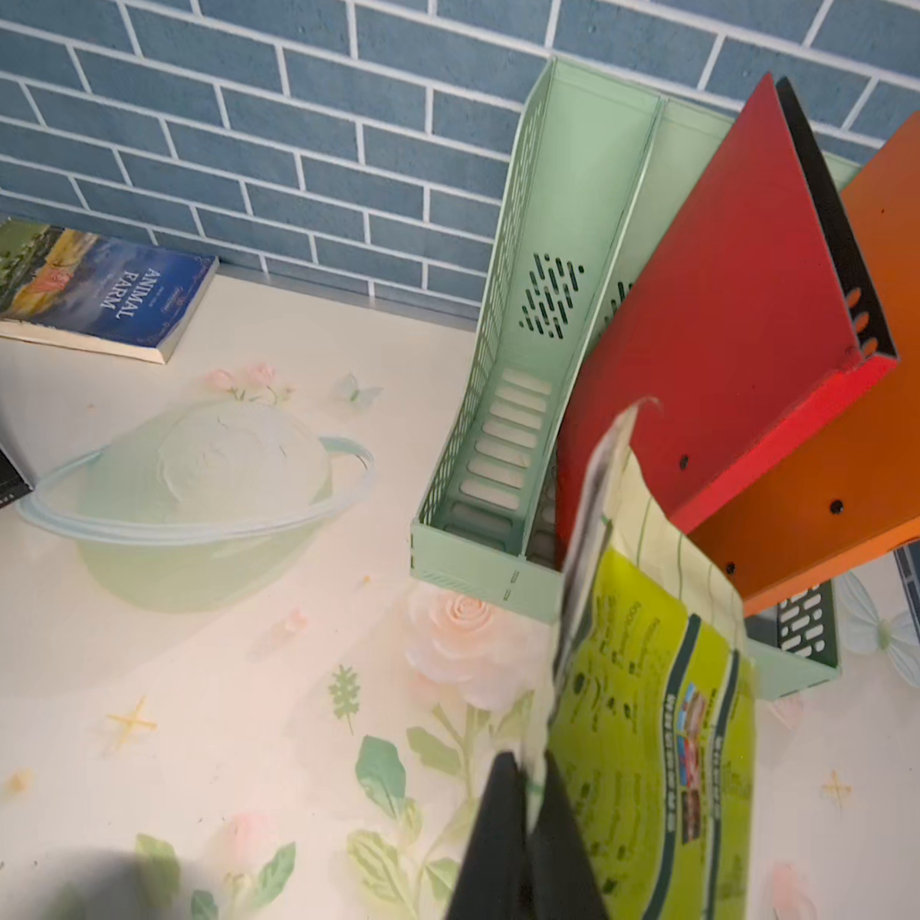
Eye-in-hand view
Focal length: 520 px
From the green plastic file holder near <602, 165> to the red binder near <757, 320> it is 23 centimeters.
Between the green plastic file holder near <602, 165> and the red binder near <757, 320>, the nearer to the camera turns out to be the red binder.
